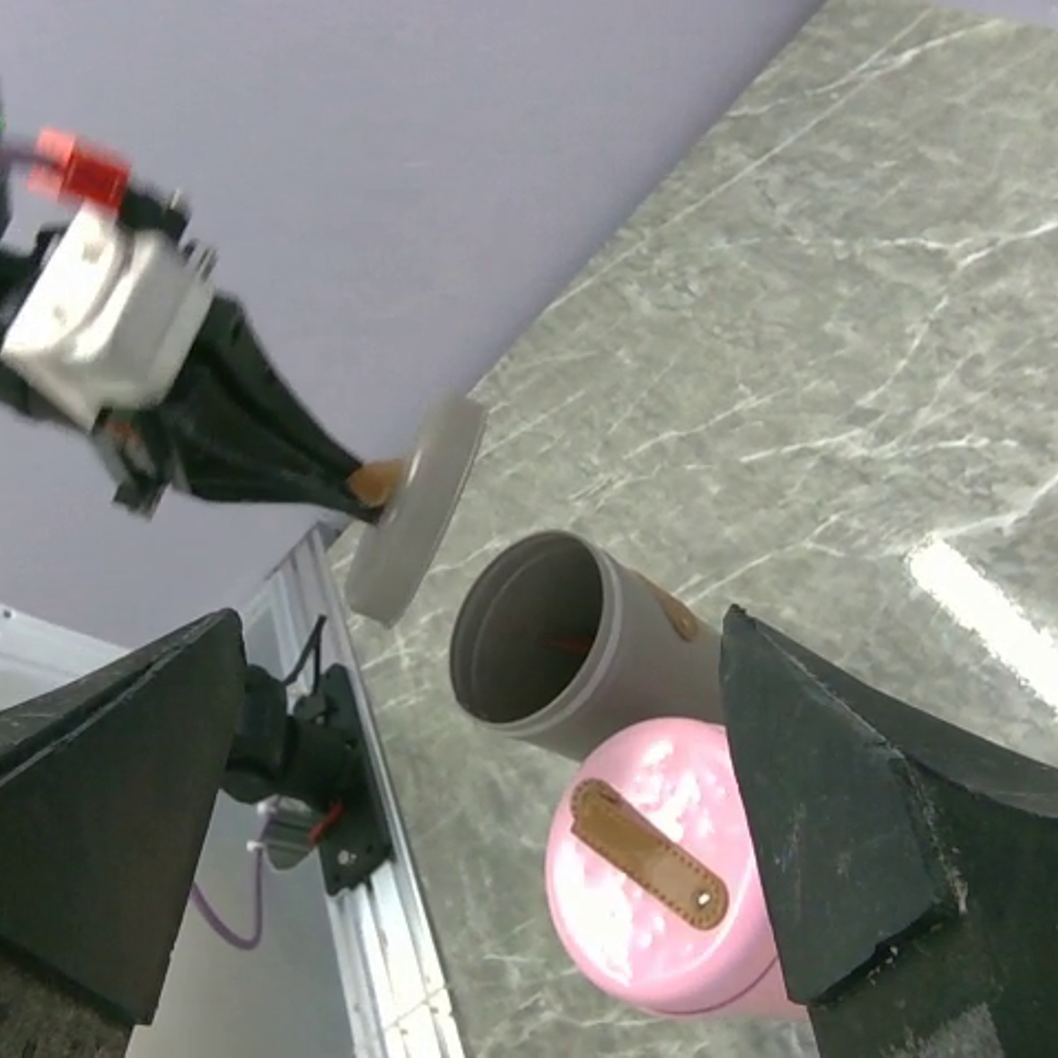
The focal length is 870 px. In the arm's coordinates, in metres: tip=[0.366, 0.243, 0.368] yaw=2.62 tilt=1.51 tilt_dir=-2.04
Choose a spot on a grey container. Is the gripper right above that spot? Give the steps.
Grey container: at (547, 640)
Going straight down, the gripper lands at: (1040, 934)
Error right in the picture ≈ -0.193 m
Error up in the picture ≈ 0.171 m
Picture right, in the arm's axes = (cos(yaw), sin(yaw)) = (cos(2.62), sin(2.62)) = (-0.867, 0.498)
Picture up, in the arm's axes = (-sin(yaw), cos(yaw)) = (-0.498, -0.867)
Move = error right × picture right + error up × picture up = -0.193 × (-0.867, 0.498) + 0.171 × (-0.498, -0.867) = (0.082, -0.244) m
New position = tip + move = (0.366, 0.243) + (0.082, -0.244) = (0.448, -0.001) m
Length of the move = √(0.082² + (-0.244)²) = 0.257 m
Lined up (within 0.02 m)? 0.257 ≥ 0.02, so no
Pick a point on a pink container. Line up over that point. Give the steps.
Pink container: at (651, 860)
Going straight down, the gripper lands at: (1040, 934)
Error right in the picture ≈ -0.087 m
Error up in the picture ≈ 0.012 m
Picture right, in the arm's axes = (cos(yaw), sin(yaw)) = (cos(2.62), sin(2.62)) = (-0.867, 0.498)
Picture up, in the arm's axes = (-sin(yaw), cos(yaw)) = (-0.498, -0.867)
Move = error right × picture right + error up × picture up = -0.087 × (-0.867, 0.498) + 0.012 × (-0.498, -0.867) = (0.069, -0.054) m
New position = tip + move = (0.366, 0.243) + (0.069, -0.054) = (0.435, 0.189) m
Length of the move = √(0.069² + (-0.054)²) = 0.088 m
Lined up already (within 0.02 m)? 0.088 ≥ 0.02, so no
